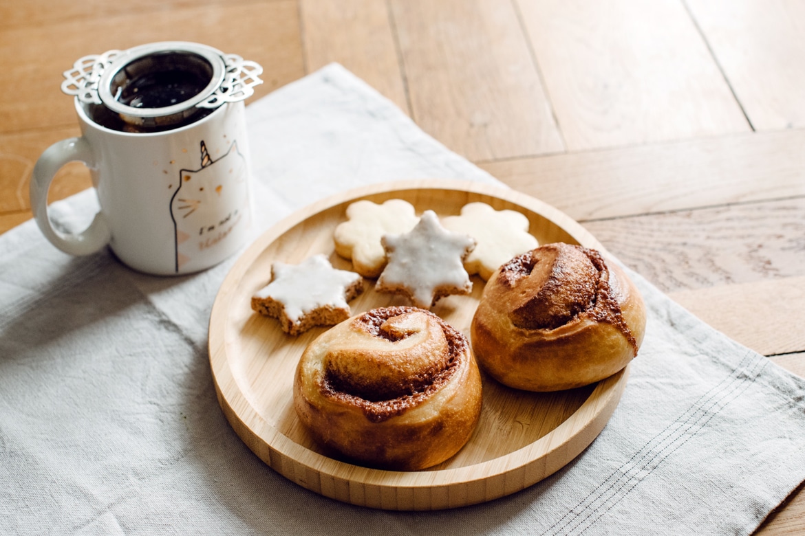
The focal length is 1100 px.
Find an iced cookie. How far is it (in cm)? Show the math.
Position in the image: (307, 294)
Edge pixels: (251, 304), (362, 285)
Size in pixels = √((362 - 251)² + (304 - 285)²) = 113 px
Real size ≈ 5.8 cm
Distance from the camera = focal length · real size / size in pixels = 1100 · 5.8 / 113 = 56.5 cm
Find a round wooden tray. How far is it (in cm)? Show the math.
Position in the image: (506, 411)
Edge pixels: (212, 311), (599, 430)
Size in pixels = √((599 - 212)² + (430 - 311)²) = 405 px
Real size ≈ 19.3 cm
Distance from the camera = focal length · real size / size in pixels = 1100 · 19.3 / 405 = 52.4 cm
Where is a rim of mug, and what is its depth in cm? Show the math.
Position in the image: (142, 135)
Edge pixels: (81, 120), (242, 104)
Size in pixels = √((242 - 81)² + (120 - 104)²) = 162 px
Real size ≈ 8.1 cm
Distance from the camera = focal length · real size / size in pixels = 1100 · 8.1 / 162 = 55.0 cm
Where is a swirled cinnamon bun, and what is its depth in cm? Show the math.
Position in the image: (389, 389)
Edge pixels: (294, 384), (479, 394)
Size in pixels = √((479 - 294)² + (394 - 384)²) = 185 px
Real size ≈ 8.3 cm
Distance from the camera = focal length · real size / size in pixels = 1100 · 8.3 / 185 = 49.4 cm
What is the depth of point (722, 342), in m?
0.56
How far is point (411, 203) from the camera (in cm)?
63.2
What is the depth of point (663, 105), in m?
0.73
